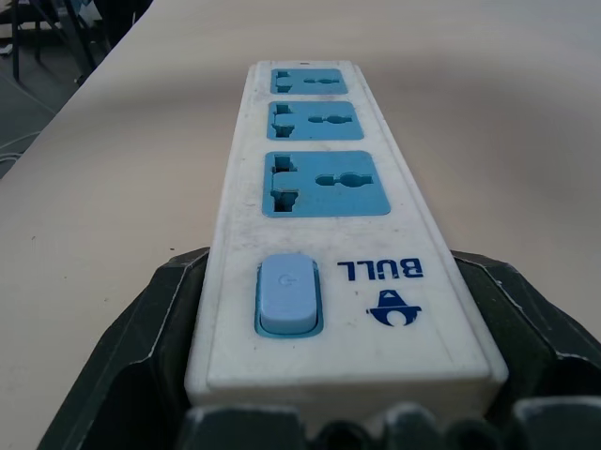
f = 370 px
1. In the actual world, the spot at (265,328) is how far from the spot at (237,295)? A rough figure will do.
1 cm
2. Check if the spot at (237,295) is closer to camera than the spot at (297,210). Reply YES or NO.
YES
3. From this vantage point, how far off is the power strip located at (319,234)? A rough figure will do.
8 cm
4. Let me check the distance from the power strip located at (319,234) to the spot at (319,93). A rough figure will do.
9 cm
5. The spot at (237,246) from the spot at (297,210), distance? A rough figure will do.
2 cm
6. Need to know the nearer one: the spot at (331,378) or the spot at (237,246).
the spot at (331,378)
